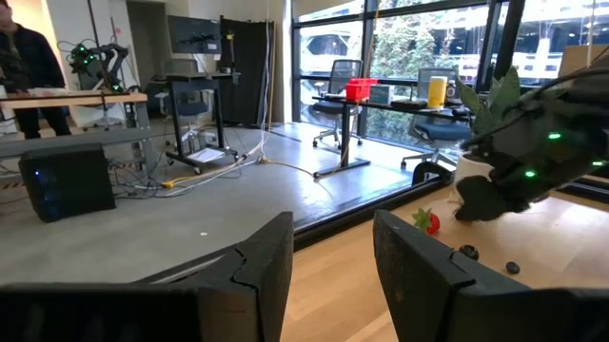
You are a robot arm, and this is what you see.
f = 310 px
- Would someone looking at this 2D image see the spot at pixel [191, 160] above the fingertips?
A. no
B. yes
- B. yes
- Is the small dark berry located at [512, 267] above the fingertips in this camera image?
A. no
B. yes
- A. no
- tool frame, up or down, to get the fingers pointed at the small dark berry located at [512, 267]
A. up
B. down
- B. down
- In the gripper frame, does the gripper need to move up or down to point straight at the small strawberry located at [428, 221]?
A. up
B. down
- B. down
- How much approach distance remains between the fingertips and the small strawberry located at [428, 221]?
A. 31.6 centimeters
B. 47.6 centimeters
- A. 31.6 centimeters
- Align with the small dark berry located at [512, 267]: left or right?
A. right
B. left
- A. right
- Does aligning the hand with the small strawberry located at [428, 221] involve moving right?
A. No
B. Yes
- B. Yes
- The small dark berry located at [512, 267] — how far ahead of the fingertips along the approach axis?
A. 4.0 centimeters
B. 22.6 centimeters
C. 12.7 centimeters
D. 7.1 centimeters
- B. 22.6 centimeters
